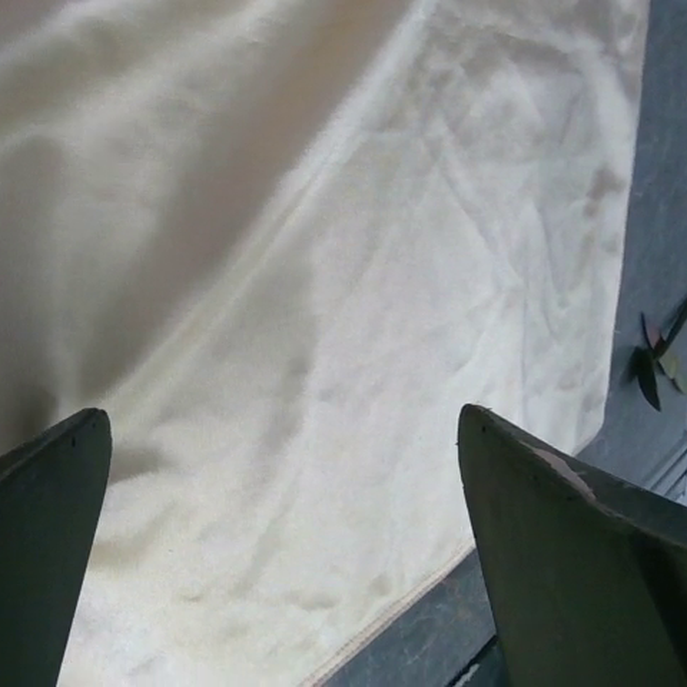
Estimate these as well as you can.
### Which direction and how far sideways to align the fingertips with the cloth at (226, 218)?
0.016 m to the left

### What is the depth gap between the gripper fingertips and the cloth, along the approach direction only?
0.064 m

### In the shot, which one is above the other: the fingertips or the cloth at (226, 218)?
the cloth at (226, 218)

